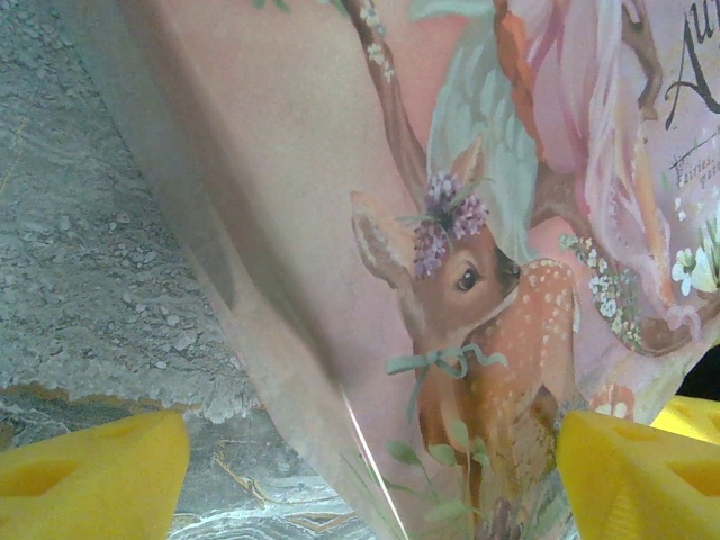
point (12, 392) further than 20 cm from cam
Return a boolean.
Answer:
false
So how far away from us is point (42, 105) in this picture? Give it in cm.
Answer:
approximately 11.2 cm
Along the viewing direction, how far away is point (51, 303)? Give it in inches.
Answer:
approximately 4.5 in
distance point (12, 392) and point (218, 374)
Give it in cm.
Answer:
approximately 5.2 cm
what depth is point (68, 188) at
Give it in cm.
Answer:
approximately 11.6 cm
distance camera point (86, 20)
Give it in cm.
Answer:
approximately 11.4 cm
